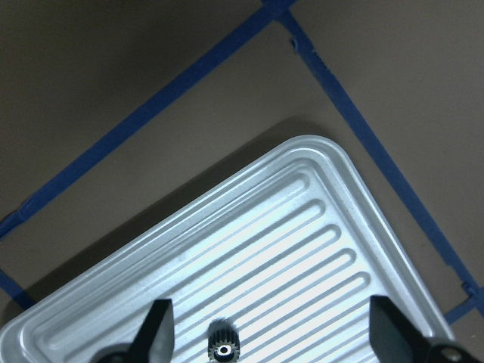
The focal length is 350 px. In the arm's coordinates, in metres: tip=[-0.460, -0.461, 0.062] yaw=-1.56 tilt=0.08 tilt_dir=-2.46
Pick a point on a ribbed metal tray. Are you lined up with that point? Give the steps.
Ribbed metal tray: at (283, 251)
Where the gripper would land: (257, 256)
Error right in the picture: about 0.016 m
Error up in the picture: about 0.003 m
Picture right, in the arm's axes = (cos(yaw), sin(yaw)) = (cos(-1.56), sin(-1.56)) = (0.011, -1.000)
Picture up, in the arm's axes = (-sin(yaw), cos(yaw)) = (1.000, 0.011)
Move = error right * picture right + error up * picture up = 0.016 * (0.011, -1.000) + 0.003 * (1.000, 0.011) = (0.003, -0.016) m
New position = tip + move = (-0.460, -0.461) + (0.003, -0.016) = (-0.457, -0.477) m
Length of the move = sqrt(0.003^2 + (-0.016)^2) = 0.016 m
Lined up (within 0.02 m)? 0.016 < 0.02, so yes
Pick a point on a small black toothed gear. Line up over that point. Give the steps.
Small black toothed gear: at (224, 344)
Where the gripper would land: (257, 256)
Error right in the picture: about -0.024 m
Error up in the picture: about -0.057 m
Picture right, in the arm's axes = (cos(yaw), sin(yaw)) = (cos(-1.56), sin(-1.56)) = (0.011, -1.000)
Picture up, in the arm's axes = (-sin(yaw), cos(yaw)) = (1.000, 0.011)
Move = error right * picture right + error up * picture up = -0.024 * (0.011, -1.000) + (-0.057) * (1.000, 0.011) = (-0.057, 0.023) m
New position = tip + move = (-0.460, -0.461) + (-0.057, 0.023) = (-0.517, -0.438) m
Length of the move = sqrt((-0.057)^2 + 0.023^2) = 0.061 m
Already lined up (within 0.02 m)? 0.061 >= 0.02, so no
